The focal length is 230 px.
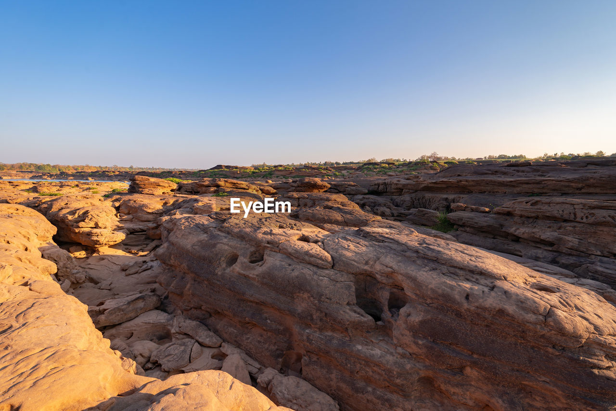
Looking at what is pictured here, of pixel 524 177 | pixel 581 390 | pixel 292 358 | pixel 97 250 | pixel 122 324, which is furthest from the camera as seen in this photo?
pixel 524 177

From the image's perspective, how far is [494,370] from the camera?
5480 mm

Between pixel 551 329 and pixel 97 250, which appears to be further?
pixel 97 250

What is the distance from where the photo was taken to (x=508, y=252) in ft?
36.9

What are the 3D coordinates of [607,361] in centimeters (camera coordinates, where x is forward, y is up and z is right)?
(490, -325, 627)

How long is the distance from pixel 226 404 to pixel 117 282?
10.7 meters

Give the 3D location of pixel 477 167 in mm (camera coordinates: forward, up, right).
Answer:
(21219, 3444, 15367)

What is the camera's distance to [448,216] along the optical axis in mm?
14195

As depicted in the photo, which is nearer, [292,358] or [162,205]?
[292,358]

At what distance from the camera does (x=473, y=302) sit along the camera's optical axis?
568cm

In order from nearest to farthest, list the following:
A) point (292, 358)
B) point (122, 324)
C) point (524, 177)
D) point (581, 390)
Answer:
1. point (581, 390)
2. point (292, 358)
3. point (122, 324)
4. point (524, 177)

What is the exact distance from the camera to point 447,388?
19.0 feet

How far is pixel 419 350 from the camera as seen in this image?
5.98 m

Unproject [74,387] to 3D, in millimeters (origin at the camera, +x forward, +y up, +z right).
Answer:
(3818, -2965, -3809)

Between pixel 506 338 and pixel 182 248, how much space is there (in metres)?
10.9

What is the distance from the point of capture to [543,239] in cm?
1038

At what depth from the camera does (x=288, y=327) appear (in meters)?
7.62

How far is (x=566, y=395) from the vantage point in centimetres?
498

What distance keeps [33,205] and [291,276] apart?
64.6ft

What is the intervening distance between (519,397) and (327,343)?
4.50 metres

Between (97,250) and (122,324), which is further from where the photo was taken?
(97,250)

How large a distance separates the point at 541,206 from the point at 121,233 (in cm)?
2365

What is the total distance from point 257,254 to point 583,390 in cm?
883
